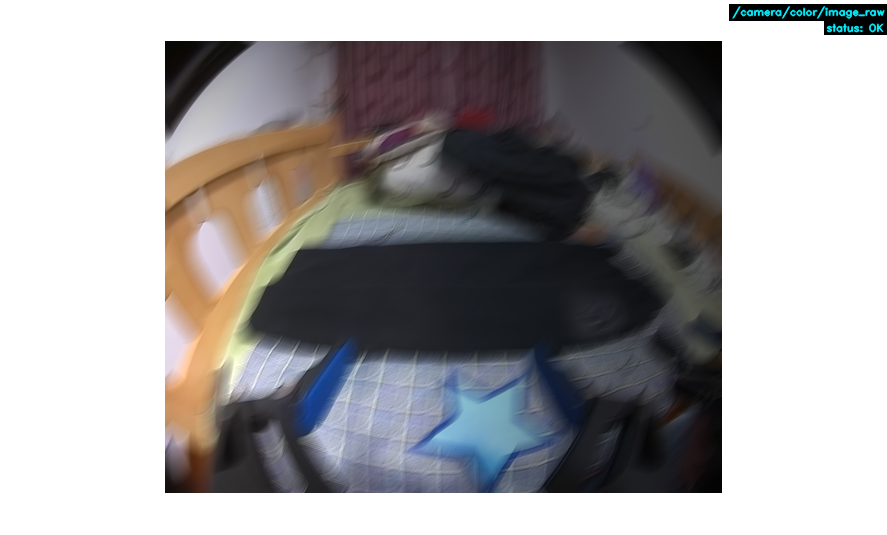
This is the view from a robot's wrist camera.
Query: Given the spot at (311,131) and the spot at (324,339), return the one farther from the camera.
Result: the spot at (311,131)
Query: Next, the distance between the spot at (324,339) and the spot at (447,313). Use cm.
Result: 20.1 cm
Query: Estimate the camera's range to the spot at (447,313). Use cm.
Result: 32.7 cm
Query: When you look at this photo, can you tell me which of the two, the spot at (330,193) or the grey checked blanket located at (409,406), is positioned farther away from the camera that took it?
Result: the spot at (330,193)
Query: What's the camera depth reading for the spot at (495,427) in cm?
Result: 20.7 cm
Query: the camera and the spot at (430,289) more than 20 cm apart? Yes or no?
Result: yes
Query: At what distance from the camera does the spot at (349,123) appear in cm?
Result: 170.8 cm
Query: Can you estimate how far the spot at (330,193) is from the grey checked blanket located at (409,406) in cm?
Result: 97.8 cm
